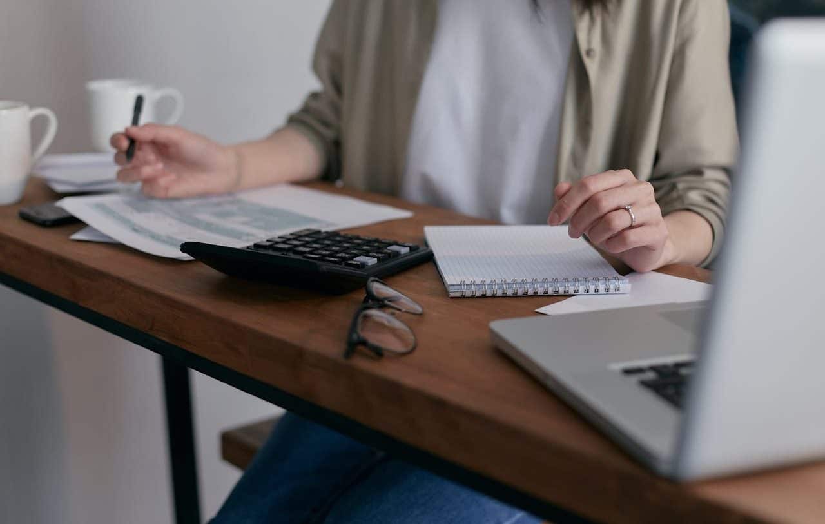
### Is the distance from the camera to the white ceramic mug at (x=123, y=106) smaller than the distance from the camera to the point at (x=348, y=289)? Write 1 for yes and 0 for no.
0

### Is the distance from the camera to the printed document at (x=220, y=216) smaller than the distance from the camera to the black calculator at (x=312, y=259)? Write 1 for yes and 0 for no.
0

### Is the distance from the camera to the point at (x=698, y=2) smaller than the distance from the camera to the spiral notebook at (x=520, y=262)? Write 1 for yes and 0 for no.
0

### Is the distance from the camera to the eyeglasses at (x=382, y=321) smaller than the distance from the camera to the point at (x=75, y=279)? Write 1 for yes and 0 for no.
1

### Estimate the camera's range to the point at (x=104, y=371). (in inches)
~69.5in

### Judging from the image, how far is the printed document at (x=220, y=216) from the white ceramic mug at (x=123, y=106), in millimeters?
~246mm

